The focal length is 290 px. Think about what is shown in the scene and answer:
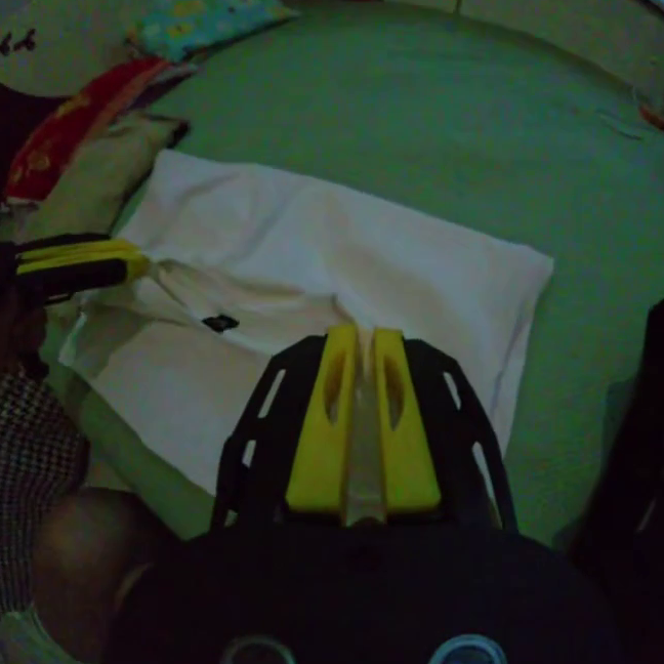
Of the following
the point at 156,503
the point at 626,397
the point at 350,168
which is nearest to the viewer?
the point at 626,397

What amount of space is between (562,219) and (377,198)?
303mm

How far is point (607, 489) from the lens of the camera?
0.202 metres

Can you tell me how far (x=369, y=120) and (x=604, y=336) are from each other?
559mm

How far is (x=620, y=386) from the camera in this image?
0.253m

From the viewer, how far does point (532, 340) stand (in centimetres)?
29.8

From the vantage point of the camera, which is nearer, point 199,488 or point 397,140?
point 199,488

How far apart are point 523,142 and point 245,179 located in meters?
0.535

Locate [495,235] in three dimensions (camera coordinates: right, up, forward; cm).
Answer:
(22.8, 14.1, 35.6)

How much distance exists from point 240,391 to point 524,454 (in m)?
0.335

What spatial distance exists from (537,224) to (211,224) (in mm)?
505

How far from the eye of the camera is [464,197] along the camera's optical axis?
38.6 centimetres

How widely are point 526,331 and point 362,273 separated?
0.703 ft

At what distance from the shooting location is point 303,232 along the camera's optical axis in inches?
15.38

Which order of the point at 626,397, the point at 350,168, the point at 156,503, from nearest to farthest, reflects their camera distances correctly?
the point at 626,397, the point at 156,503, the point at 350,168

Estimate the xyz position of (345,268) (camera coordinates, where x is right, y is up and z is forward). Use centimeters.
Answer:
(1.7, 7.9, 36.0)

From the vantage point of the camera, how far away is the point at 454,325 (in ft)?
1.020

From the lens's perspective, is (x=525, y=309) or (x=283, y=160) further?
(x=283, y=160)

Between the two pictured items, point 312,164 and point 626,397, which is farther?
point 312,164

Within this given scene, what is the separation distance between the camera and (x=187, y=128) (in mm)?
570

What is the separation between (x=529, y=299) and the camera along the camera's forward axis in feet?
0.984

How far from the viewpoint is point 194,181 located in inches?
18.77

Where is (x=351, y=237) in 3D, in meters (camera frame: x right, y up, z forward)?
(0.025, 0.126, 0.375)
